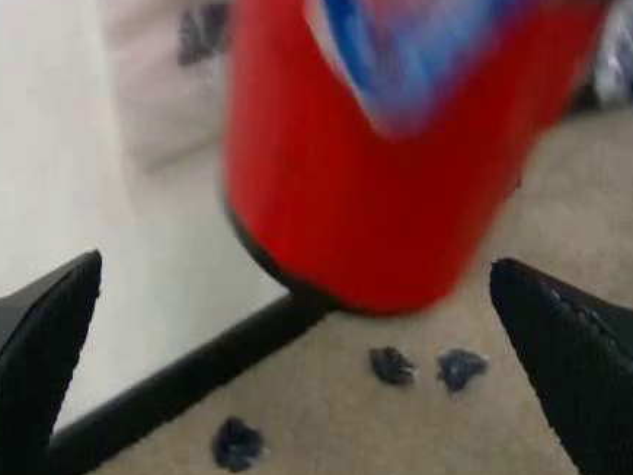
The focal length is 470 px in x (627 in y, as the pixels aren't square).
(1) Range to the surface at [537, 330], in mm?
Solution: 108 millimeters
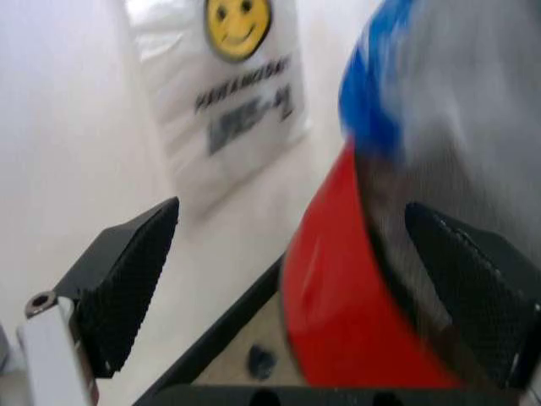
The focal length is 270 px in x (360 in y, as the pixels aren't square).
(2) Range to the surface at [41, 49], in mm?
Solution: 274 millimeters
